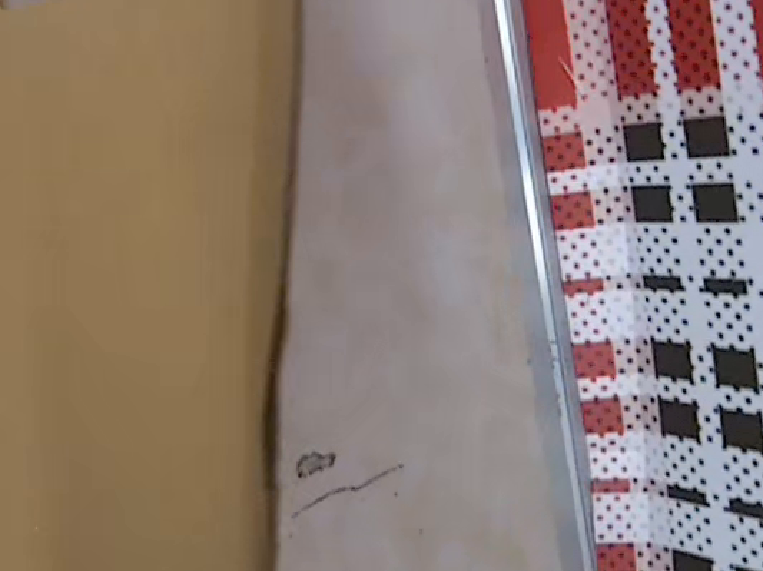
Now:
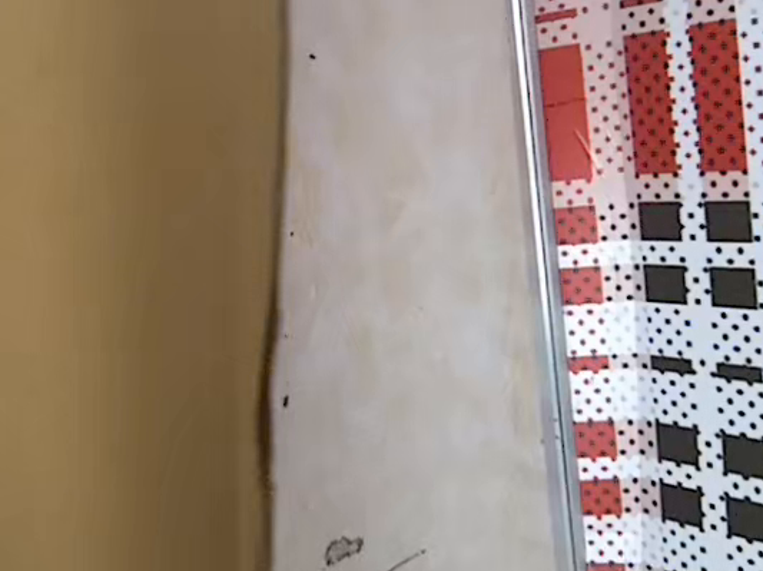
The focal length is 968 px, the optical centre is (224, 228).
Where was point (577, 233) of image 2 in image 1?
[565, 160]
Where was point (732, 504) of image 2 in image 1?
[725, 416]
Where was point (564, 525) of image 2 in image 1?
[559, 442]
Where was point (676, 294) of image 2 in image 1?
[662, 212]
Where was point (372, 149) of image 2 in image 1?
[329, 89]
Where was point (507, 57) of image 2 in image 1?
out of view
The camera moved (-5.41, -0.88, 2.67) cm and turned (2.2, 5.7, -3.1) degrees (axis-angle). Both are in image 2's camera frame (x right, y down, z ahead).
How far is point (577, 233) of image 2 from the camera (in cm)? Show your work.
Match in image 1: (565, 160)
Lens distortion: small
With the camera's turn undone = (565, 160) rotated by (-2.2, -5.7, 3.1) degrees = (462, 214)
Disparity in x = 462 - 577 = -115 px
Pixels from centre = 462 - 224 = 238 px
Depth = (focal length · move right - pixels from centre · move ahead) / disparity = (968 · (-5.41) - 238 · 2.67) / (-115) = (-5236.88 - 635.46) / (-115) = -5872.34 / (-115) = 51.1 cm
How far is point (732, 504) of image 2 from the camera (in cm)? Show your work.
Match in image 1: (725, 416)
Lens distortion: small, but non-square pixels can throw off triangulation
Estimated depth ≈ 48.1 cm
